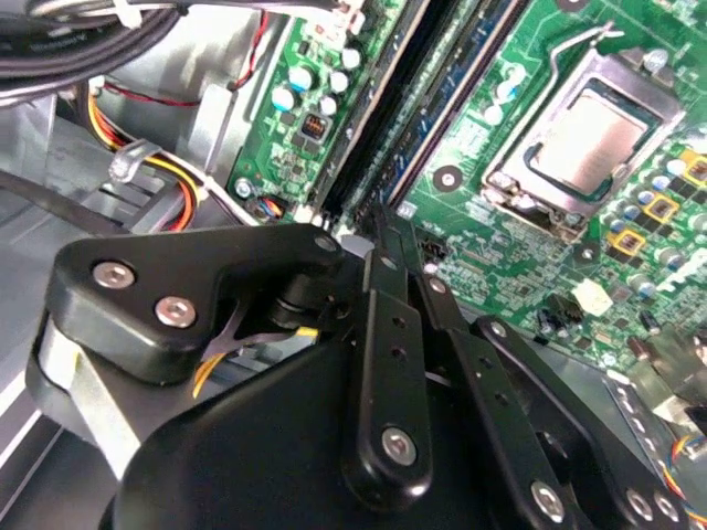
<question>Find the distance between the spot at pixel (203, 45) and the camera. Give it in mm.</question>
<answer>roughly 170 mm</answer>
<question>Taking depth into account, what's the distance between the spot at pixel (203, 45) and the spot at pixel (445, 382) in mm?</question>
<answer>roughly 155 mm</answer>
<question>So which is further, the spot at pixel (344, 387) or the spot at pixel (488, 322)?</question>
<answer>the spot at pixel (488, 322)</answer>
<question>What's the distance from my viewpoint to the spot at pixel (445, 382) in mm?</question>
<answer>roughly 96 mm</answer>
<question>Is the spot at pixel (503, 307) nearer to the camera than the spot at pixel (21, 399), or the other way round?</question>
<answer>the spot at pixel (21, 399)</answer>
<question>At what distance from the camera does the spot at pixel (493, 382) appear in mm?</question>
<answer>roughly 91 mm</answer>
